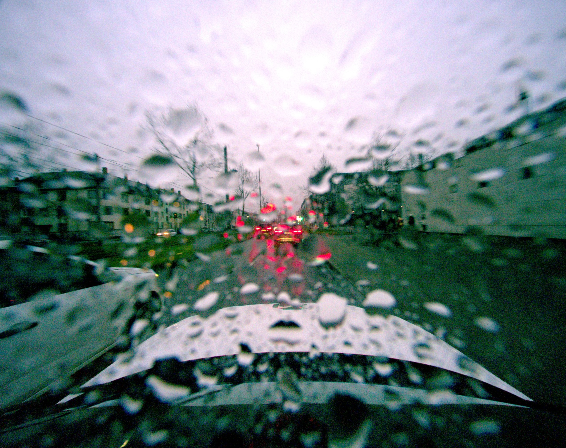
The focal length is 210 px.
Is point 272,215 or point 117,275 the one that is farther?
point 272,215

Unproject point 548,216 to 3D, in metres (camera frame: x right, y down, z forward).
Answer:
(12.58, -0.30, 10.20)

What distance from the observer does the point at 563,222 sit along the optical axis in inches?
379

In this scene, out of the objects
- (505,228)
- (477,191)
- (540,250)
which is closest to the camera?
(540,250)

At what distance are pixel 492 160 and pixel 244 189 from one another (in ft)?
73.5

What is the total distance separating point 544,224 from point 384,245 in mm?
7488

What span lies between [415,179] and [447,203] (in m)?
4.86

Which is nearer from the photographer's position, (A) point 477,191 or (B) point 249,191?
(A) point 477,191

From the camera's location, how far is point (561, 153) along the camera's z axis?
31.4ft

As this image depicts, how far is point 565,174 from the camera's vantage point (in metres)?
9.46

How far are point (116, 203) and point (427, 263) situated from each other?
2260 inches

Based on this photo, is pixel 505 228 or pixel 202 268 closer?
pixel 202 268

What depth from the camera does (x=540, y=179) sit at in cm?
1044

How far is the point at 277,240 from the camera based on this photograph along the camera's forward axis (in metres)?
12.8

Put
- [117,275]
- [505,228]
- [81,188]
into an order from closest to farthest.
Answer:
[117,275] → [505,228] → [81,188]

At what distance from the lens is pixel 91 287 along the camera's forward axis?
84.7 inches

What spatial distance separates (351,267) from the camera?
6910 mm

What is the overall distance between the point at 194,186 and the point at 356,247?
34.9 feet

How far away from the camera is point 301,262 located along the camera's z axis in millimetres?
12609

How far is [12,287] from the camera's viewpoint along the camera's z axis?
1605mm

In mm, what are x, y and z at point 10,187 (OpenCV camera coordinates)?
(-56227, -6997, 43108)

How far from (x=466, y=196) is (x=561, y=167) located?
5.27 m

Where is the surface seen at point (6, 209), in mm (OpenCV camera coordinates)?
(-55991, -2632, 42311)
